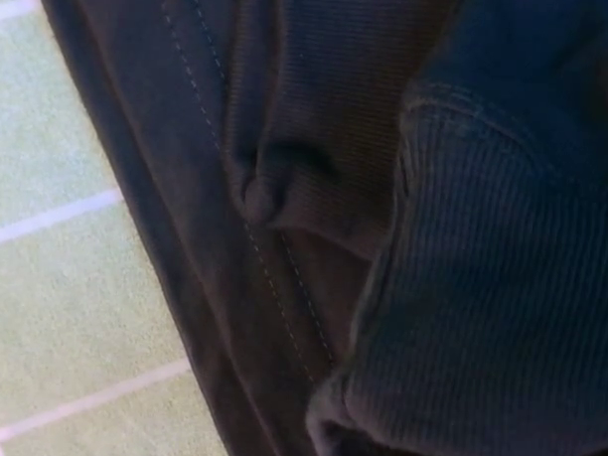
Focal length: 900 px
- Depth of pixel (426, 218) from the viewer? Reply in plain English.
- It's 13.5 centimetres away.
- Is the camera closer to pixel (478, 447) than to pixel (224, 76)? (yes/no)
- Yes.
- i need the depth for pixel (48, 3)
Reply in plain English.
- Depth: 17.9 centimetres.
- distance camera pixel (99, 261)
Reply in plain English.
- The depth is 19.0 centimetres.
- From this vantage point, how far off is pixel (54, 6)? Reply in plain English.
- Maybe 17.9 centimetres.
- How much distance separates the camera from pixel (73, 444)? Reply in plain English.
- Roughly 19.5 centimetres.
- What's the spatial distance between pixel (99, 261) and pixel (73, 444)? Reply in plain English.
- Approximately 4.0 centimetres.
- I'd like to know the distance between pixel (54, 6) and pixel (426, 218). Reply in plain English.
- Around 8.9 centimetres.
